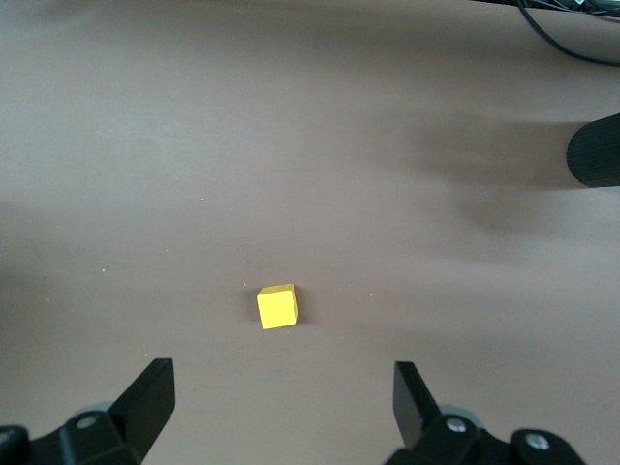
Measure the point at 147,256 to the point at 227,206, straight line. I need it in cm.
14.4

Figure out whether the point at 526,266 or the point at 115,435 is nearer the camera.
point at 115,435

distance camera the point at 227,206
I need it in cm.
55.9

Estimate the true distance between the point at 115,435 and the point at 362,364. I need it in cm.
50.7

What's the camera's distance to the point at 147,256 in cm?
56.8

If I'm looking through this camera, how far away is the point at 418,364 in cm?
57.0

